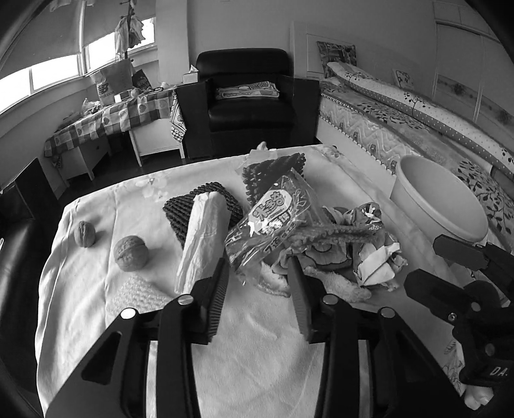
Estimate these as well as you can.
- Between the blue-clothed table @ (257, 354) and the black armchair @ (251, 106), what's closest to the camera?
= blue-clothed table
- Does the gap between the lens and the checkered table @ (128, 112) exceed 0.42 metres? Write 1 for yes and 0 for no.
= 1
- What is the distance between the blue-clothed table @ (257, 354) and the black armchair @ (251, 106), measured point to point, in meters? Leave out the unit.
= 1.283
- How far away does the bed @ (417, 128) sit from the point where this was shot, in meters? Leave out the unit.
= 0.567
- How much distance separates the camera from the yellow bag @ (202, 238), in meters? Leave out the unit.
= 0.157
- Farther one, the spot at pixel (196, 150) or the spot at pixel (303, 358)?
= spot at pixel (196, 150)
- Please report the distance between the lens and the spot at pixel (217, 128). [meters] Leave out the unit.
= 1.156
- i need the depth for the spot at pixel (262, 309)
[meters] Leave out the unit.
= 0.152
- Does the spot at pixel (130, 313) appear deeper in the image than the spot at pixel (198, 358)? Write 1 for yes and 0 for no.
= 0
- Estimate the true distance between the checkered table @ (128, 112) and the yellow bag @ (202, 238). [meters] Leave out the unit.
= 1.314
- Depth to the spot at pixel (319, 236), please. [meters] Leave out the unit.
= 0.124
